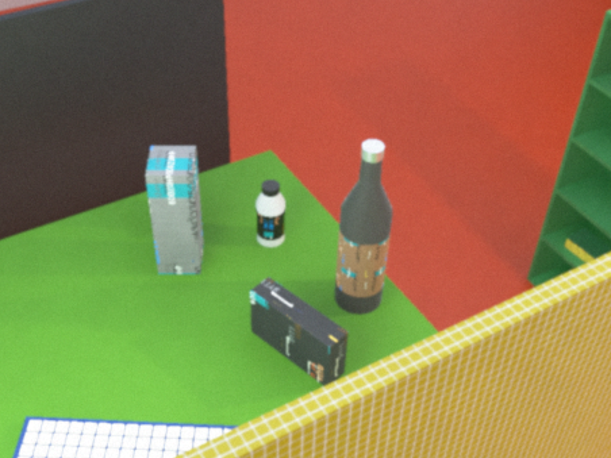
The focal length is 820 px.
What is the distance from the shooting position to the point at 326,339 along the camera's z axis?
1.134 meters

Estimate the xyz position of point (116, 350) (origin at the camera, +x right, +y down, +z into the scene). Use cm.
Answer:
(-28.4, 18.3, 122.7)

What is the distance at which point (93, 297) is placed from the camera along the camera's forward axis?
1304 millimetres

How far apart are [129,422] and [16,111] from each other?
2.234 feet

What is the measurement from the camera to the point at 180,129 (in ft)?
5.661

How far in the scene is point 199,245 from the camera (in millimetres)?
1321

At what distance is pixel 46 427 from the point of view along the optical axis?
110.4 cm

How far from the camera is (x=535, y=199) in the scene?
2723mm

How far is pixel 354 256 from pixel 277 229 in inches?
8.22

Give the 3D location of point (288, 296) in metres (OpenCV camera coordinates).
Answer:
(-0.025, 0.098, 1.192)

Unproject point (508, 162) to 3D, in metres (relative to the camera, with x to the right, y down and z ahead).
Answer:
(0.704, -0.230, 2.865)

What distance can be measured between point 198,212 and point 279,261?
0.558 feet

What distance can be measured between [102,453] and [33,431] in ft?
0.344

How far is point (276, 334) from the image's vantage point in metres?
1.211

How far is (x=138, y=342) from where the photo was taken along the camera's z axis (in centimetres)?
123.9

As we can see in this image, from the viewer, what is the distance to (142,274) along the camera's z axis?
134.4 cm
